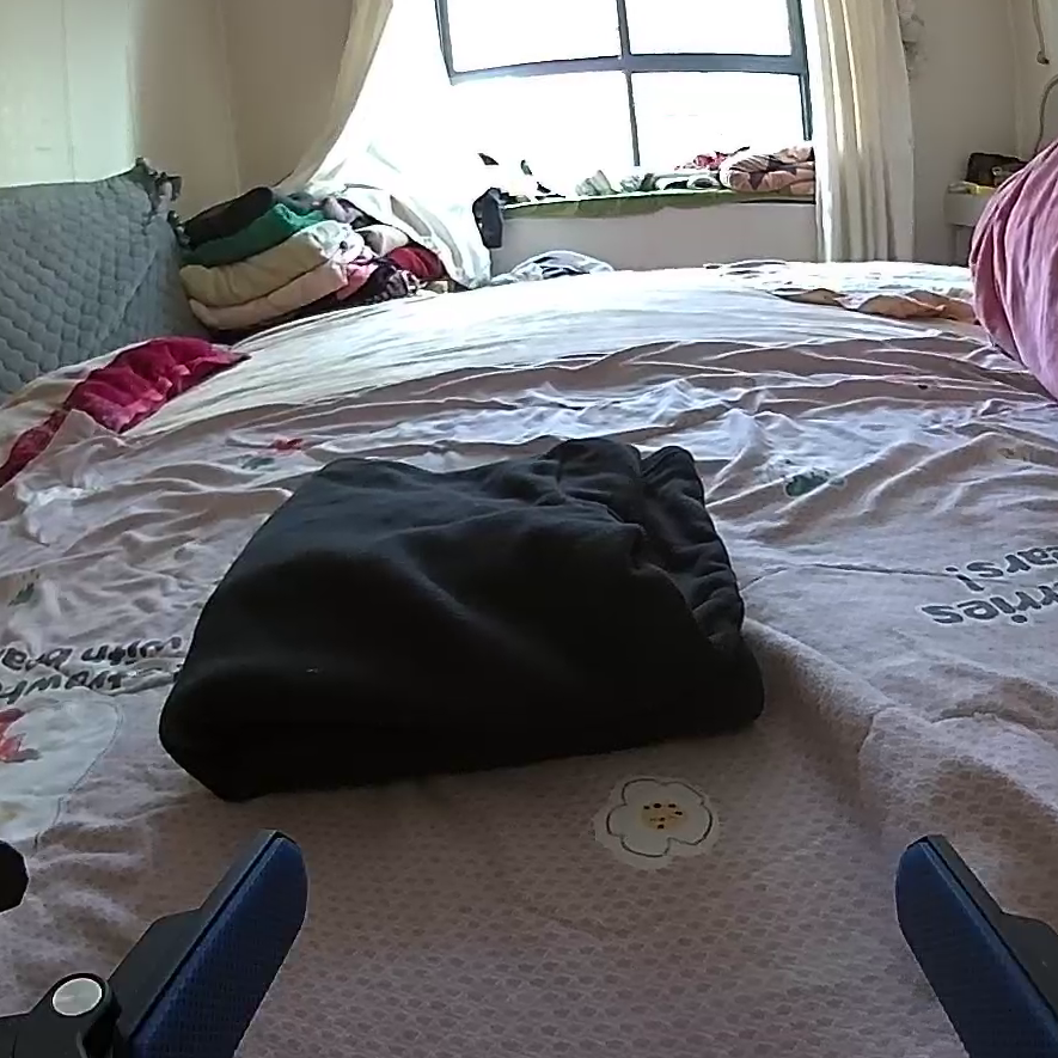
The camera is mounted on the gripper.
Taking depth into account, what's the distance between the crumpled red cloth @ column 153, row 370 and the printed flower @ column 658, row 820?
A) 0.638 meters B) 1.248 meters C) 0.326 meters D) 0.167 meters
B
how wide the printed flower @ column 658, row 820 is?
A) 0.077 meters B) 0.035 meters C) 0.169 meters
B
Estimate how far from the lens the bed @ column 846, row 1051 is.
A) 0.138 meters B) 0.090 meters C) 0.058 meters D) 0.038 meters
A
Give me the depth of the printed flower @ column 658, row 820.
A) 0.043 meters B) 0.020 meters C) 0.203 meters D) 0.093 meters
C
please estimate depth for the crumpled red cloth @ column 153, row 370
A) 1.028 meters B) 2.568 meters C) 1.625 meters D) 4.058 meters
A
